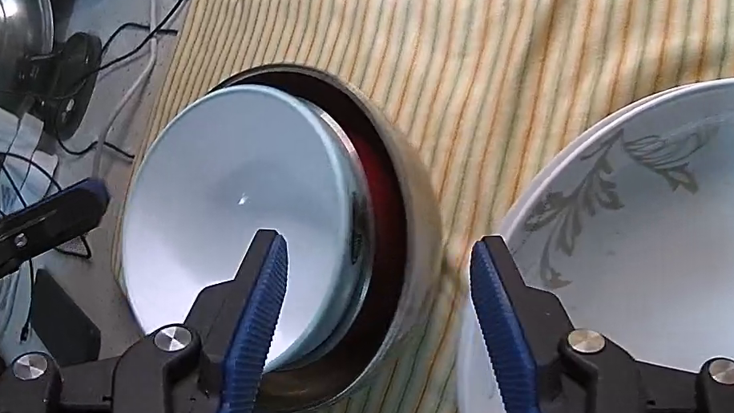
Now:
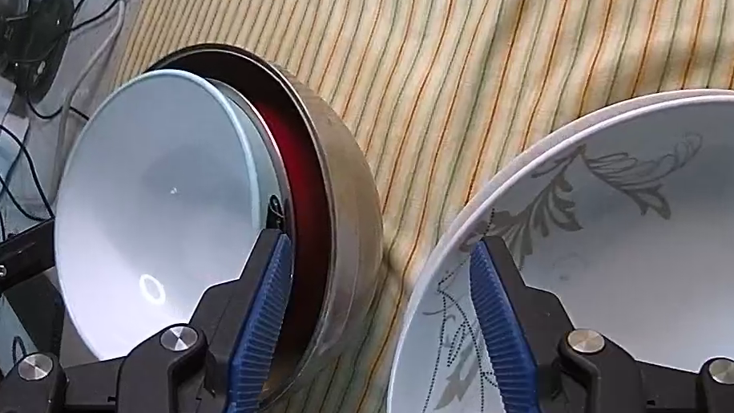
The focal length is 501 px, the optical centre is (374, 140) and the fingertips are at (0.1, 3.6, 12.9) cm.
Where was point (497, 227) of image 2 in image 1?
[551, 209]
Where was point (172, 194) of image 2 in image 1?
[240, 206]
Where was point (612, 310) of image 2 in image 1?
[652, 283]
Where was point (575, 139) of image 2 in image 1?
[613, 125]
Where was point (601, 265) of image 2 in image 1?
[641, 240]
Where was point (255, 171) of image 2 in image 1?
[341, 177]
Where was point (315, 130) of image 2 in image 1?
[389, 138]
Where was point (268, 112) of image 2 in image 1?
[343, 123]
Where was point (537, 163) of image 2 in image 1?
[581, 150]
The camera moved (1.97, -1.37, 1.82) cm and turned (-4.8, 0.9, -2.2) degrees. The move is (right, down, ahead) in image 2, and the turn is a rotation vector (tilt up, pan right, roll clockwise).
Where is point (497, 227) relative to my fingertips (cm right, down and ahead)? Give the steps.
Match in image 1: (551, 209)
Lens distortion: small
With the camera's turn undone = (551, 209) rotated by (4.8, -0.9, 2.2) degrees = (539, 173)
Disparity in y = 173 - 227 = -54 px
Pixels from centre = 173 - 140 = 33 px
Depth = (focal length · move down - pixels from centre · move ahead) / disparity = (501 · (-1.37) - 33 · 1.82) / (-54) = (-686.37 - 60.06) / (-54) = -746.43 / (-54) = 13.8 cm
Right of the camera ≈ 3.5 cm
Down from the camera ≈ 2.5 cm
From the fingertips = (right, down, depth) - fingertips = (3.5, 2.5, 13.8) - (0.1, 3.6, 12.9) = (3.4, -1.1, 0.9) cm
Would the fingertips close on that exact spot? maybe
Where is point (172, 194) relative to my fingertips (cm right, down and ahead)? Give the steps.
Match in image 1: (240, 206)
Lens distortion: too large to triangulate
Depth ≈ 17.6 cm
Right of the camera ≈ -7.6 cm
Down from the camera ≈ 2.0 cm
From the fingertips = (right, down, depth) - fingertips = (-7.6, 2.0, 17.6) - (0.1, 3.6, 12.9) = (-7.7, -1.6, 4.7) cm
Would the fingertips close on that exact spot? no
